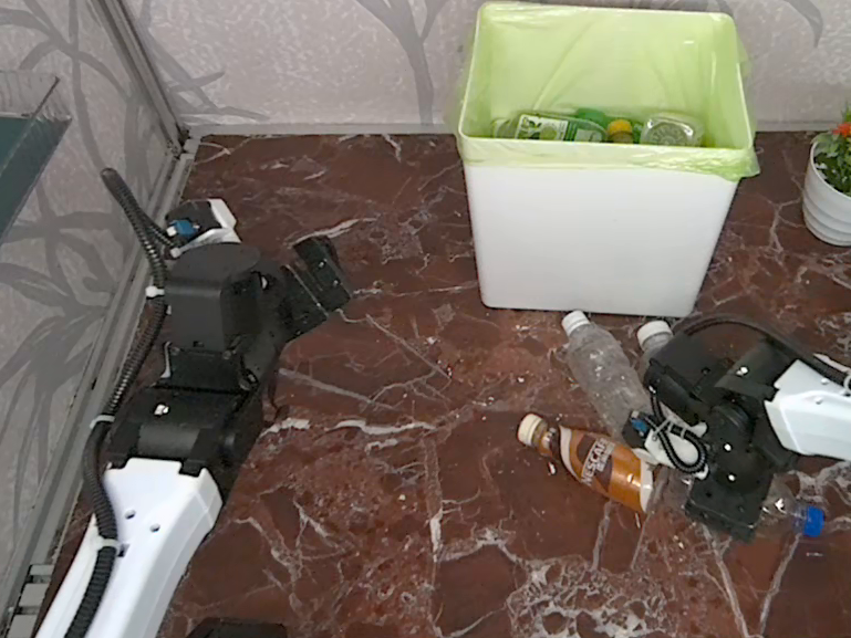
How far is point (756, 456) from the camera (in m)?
0.700
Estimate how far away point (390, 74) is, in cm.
120.3
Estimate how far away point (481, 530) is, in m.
0.863
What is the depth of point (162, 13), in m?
1.119
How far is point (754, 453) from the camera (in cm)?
69.4
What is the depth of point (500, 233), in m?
0.897
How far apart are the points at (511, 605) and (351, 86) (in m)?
0.753
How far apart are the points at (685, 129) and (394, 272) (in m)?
0.434
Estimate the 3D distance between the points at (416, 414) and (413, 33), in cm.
52.7
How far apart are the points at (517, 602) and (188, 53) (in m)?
0.855
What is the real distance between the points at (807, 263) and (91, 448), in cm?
86.9
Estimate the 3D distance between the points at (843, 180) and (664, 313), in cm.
29.3
